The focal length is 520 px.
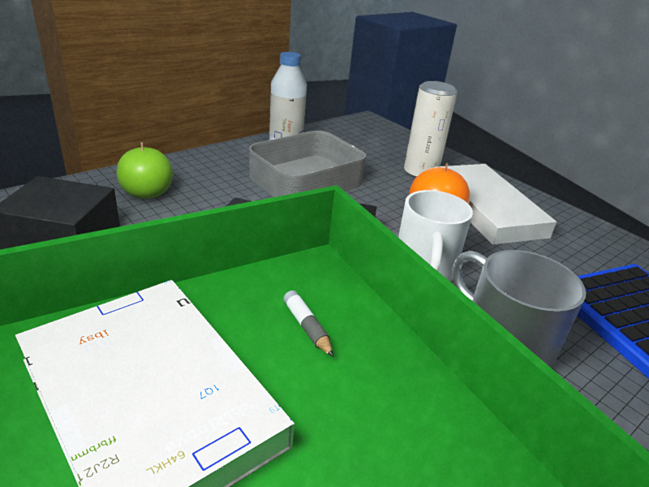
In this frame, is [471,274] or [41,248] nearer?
[41,248]

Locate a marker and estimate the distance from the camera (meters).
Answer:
(308,321), 0.479 meters

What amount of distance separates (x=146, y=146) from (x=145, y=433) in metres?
1.547

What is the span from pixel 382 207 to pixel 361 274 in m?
0.168

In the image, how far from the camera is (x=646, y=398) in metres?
0.462

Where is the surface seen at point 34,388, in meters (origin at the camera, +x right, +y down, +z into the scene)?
(-0.226, 0.113, 0.409)

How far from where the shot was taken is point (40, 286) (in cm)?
45.9

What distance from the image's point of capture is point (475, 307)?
427mm

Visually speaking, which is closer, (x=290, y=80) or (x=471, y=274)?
(x=471, y=274)

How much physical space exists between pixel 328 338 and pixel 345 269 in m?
0.124

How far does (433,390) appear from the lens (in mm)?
444

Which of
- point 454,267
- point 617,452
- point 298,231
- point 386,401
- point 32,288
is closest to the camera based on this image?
point 617,452

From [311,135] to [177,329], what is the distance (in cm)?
44.0

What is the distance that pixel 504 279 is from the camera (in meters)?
0.514

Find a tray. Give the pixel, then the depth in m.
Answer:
(304, 161), 0.797 m

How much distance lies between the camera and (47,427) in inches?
15.03

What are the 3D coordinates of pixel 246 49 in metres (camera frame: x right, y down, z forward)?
(-0.272, -0.675, 1.820)

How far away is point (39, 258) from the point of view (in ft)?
1.462

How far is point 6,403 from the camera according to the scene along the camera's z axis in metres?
0.395

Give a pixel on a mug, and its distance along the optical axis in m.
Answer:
(529,287), 0.513 m
